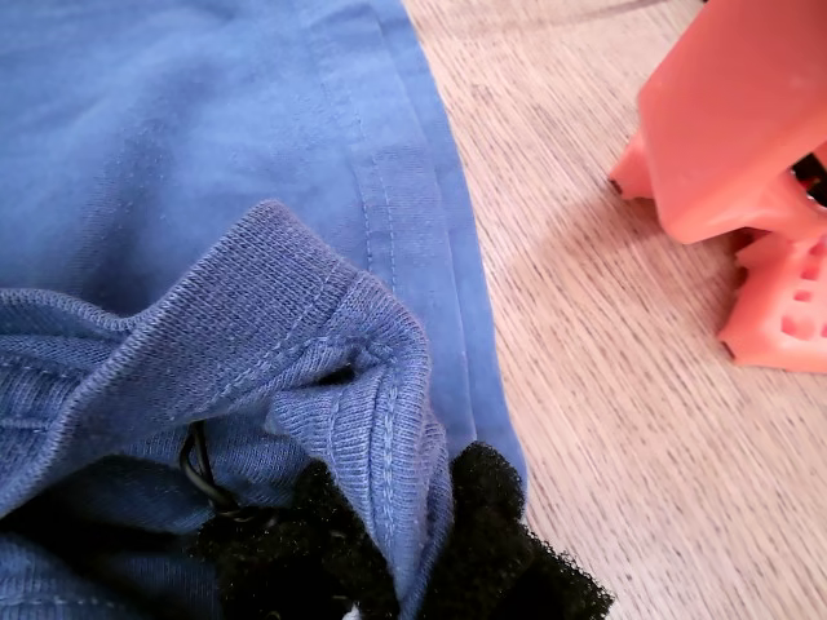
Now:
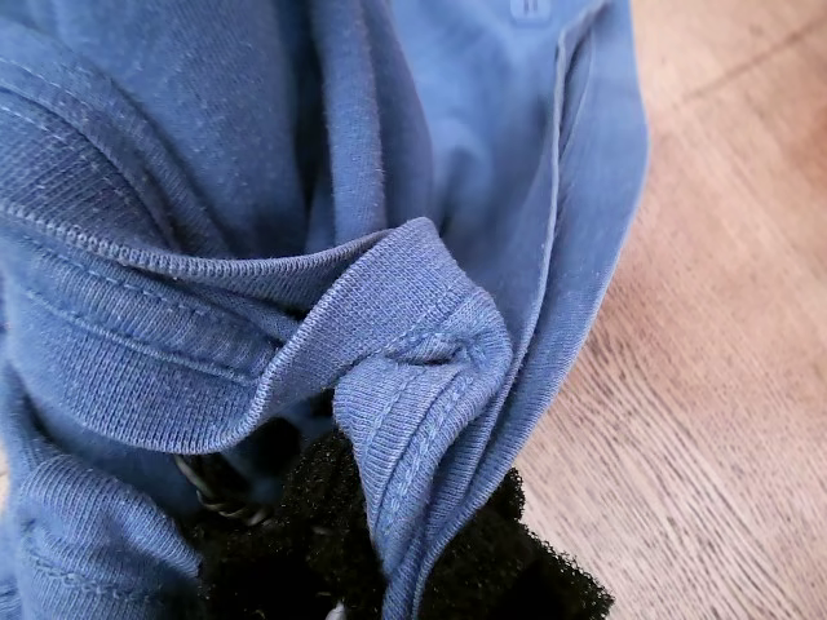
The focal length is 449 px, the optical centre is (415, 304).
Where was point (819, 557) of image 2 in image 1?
out of view
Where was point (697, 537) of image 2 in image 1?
out of view
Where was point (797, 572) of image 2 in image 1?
out of view
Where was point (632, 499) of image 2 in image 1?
out of view
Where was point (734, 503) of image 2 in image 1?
out of view
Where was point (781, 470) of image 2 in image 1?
out of view
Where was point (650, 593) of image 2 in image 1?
out of view
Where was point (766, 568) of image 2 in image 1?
out of view
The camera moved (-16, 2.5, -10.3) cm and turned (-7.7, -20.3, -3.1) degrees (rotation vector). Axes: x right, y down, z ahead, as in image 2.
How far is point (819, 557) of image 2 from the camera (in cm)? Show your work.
Same point in image 1: out of view, so can't triangulate
Estimated depth: about 19.8 cm
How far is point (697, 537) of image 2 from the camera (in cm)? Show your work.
Same point in image 1: out of view, so can't triangulate
Estimated depth: about 20.5 cm
